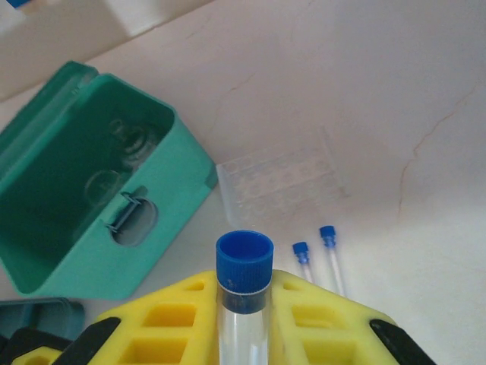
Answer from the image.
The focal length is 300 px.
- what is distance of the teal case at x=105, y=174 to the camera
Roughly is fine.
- 38 cm
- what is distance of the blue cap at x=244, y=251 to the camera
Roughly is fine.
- 8 cm
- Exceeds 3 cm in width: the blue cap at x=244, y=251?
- No
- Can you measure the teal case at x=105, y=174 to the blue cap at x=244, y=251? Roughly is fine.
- 35 cm
